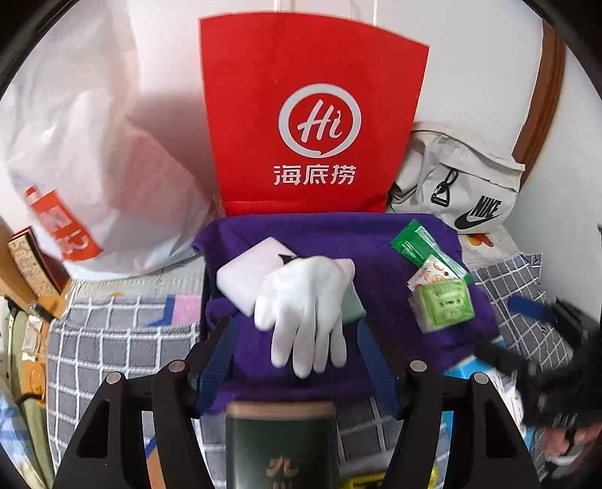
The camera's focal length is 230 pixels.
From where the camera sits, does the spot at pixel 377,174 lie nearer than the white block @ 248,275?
no
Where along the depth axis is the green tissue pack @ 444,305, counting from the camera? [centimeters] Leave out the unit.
22.2
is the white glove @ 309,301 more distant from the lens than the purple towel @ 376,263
no
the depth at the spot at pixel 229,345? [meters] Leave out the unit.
0.101
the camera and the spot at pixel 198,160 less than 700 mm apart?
yes
